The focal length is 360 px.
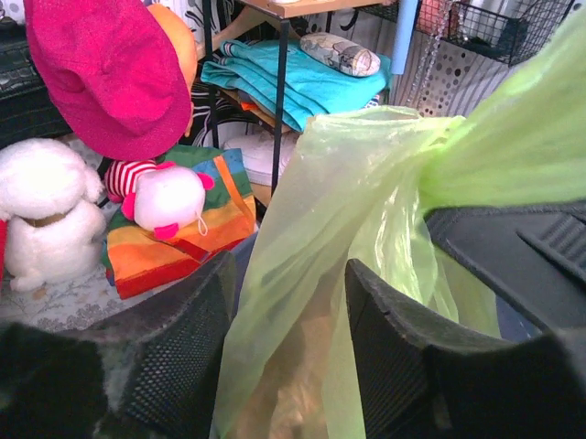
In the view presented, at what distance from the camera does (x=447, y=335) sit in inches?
2.82

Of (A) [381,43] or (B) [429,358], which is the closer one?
(B) [429,358]

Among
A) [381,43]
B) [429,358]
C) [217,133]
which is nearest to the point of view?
[429,358]

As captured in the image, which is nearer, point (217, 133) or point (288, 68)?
point (288, 68)

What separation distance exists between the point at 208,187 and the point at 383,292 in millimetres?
559

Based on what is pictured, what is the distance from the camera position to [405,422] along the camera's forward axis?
7.4cm

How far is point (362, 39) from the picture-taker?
0.866m

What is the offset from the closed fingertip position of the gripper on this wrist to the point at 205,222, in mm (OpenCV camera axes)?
(-149, -19, 463)

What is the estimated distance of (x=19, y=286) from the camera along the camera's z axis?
1.647ft

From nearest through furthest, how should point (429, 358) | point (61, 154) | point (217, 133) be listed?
point (429, 358) < point (61, 154) < point (217, 133)

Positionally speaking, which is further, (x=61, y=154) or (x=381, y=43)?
(x=381, y=43)

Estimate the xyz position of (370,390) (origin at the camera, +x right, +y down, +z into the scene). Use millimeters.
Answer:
(21, 46, 98)

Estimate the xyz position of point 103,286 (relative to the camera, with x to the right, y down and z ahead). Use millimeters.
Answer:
(-300, 98, 557)

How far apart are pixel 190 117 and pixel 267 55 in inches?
7.21

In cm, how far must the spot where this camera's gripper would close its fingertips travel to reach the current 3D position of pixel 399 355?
8.1

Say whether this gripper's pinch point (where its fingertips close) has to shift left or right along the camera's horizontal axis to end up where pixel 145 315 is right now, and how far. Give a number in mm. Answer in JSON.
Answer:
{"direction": "left", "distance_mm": 32}

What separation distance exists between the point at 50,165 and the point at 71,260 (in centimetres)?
14.8

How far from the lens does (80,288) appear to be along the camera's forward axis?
0.553 metres

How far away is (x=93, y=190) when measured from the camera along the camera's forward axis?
0.539 metres

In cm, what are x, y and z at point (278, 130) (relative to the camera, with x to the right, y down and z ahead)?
(-2.2, -14.4, 54.5)

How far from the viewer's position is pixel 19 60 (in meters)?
0.450

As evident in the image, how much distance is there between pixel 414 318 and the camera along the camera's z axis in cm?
8.4

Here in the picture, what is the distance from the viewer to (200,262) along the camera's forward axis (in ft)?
1.789

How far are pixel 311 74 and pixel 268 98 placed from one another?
0.076 metres

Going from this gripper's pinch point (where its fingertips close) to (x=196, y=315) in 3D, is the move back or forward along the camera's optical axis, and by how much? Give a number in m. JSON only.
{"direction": "back", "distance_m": 0.057}

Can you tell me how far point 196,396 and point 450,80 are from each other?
2.904 feet

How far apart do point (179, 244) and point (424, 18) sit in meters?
0.565
